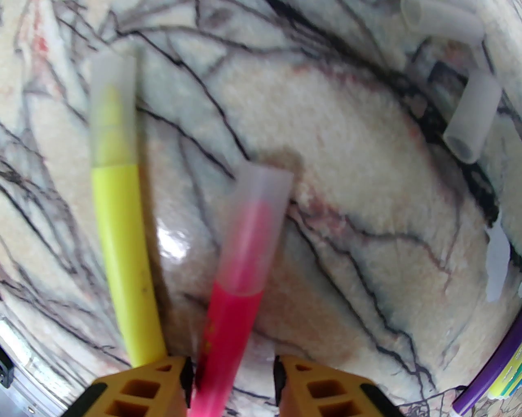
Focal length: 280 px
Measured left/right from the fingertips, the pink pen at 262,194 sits 0.5 cm right.
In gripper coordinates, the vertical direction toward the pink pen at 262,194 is up.
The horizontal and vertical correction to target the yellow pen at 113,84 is 4.2 cm left and 8.7 cm up.
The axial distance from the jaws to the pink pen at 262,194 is 0.7 cm.
